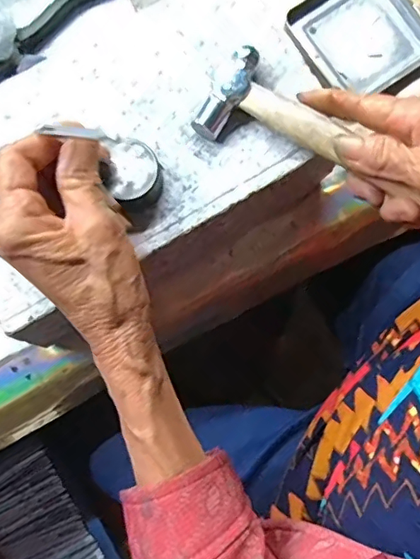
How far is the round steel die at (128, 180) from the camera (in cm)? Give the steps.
Opposite edges: (131, 138), (131, 213)
Physical size ≈ 4.5 cm
Size in pixels = 213 - 138 = 75 px
Focal length ≈ 520 px
Depth = focal length · physical size / size in pixels = 520 · 4.5 / 75 = 31.2 cm
